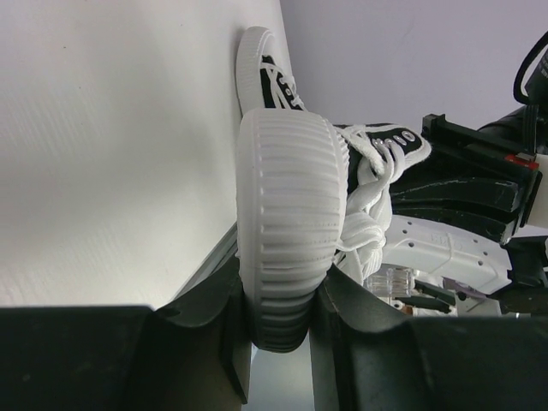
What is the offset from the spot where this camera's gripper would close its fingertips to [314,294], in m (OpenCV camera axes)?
(0.009, 0.006, -0.055)

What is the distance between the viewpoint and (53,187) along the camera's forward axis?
0.648ft

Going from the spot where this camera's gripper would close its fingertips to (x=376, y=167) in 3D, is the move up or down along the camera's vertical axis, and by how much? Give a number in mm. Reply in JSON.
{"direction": "up", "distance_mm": 40}

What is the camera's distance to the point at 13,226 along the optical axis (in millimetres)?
176

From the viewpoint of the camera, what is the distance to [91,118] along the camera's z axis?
22.3cm

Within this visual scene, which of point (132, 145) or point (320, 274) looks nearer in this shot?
point (320, 274)

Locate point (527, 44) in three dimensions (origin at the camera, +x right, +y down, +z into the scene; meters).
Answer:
(0.419, -0.272, 0.556)

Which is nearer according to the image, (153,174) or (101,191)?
(101,191)

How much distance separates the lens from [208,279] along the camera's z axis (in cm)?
9.7

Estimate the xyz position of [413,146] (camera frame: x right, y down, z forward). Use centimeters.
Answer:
(8.3, -3.6, 20.5)

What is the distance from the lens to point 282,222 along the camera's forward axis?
0.276 feet

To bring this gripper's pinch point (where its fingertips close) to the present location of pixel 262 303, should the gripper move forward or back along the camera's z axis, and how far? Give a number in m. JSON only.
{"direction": "back", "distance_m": 0.056}

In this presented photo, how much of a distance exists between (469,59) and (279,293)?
67.2cm

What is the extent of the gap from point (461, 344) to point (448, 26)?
700mm

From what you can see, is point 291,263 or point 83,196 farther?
point 83,196

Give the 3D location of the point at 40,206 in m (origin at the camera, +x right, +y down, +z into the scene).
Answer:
(-0.137, 0.000, 0.190)

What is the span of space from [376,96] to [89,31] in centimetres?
56.3

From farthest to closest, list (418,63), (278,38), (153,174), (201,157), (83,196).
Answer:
(418,63) → (278,38) → (201,157) → (153,174) → (83,196)

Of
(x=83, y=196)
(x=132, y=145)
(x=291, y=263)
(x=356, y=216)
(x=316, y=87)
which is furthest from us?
(x=316, y=87)

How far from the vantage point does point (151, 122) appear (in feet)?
0.914

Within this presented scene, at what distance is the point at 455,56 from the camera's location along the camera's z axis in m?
0.598

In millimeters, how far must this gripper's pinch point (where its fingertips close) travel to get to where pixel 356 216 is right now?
42

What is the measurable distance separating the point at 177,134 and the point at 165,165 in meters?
0.036

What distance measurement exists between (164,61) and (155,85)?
0.030 meters

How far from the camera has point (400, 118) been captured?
0.679 metres

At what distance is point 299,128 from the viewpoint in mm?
93
